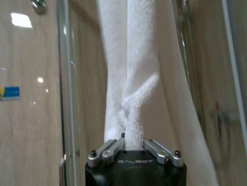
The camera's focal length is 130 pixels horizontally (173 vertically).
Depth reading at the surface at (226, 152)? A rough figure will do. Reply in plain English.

The distance from the camera to the surface at (226, 152) is 28 inches.

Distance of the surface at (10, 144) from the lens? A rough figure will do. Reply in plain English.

As far as I can tell, the surface at (10, 144) is 31 inches from the camera.

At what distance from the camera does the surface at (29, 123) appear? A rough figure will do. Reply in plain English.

The camera sees the surface at (29, 123) at a depth of 33 inches.

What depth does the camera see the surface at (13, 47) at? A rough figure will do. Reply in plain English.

The range from the camera to the surface at (13, 47) is 34 inches.

